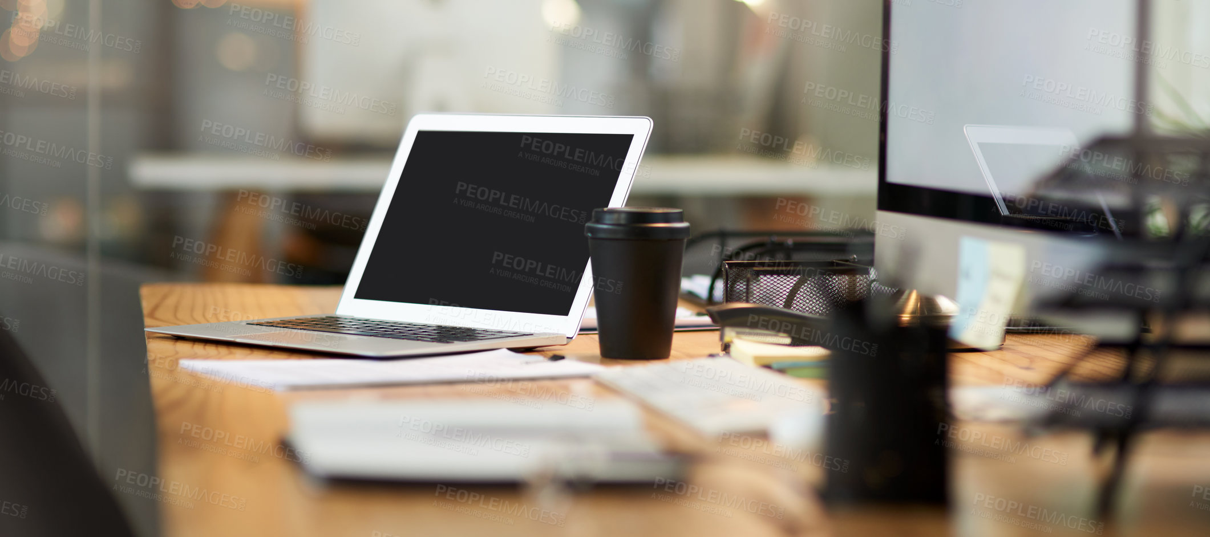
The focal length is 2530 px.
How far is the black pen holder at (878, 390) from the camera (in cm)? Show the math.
Opposite edges: (868, 299), (860, 504)
Physical size ≈ 13.0 cm
Size in the image = √((868 - 860)² + (504 - 299)²) = 205 px
Distance from the camera = focal length × physical size / size in the image = 2530 × 13.0 / 205 = 160.4 cm
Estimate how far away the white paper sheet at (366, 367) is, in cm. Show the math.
Opposite edges: (206, 375), (597, 364)
Physical size ≈ 28.8 cm
Size in the image = √((597 - 206)² + (375 - 364)²) = 391 px
Distance from the camera = focal length × physical size / size in the image = 2530 × 28.8 / 391 = 186.4 cm
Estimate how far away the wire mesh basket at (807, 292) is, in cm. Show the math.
Opposite edges: (723, 288), (872, 288)
Physical size ≈ 12.2 cm
Size in the image = 872 - 723 = 149 px
Distance from the camera = focal length × physical size / size in the image = 2530 × 12.2 / 149 = 207.2 cm
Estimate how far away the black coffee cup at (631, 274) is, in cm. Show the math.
Opposite edges: (636, 207), (636, 359)
Physical size ≈ 11.6 cm
Size in the image = 359 - 207 = 152 px
Distance from the camera = focal length × physical size / size in the image = 2530 × 11.6 / 152 = 193.1 cm
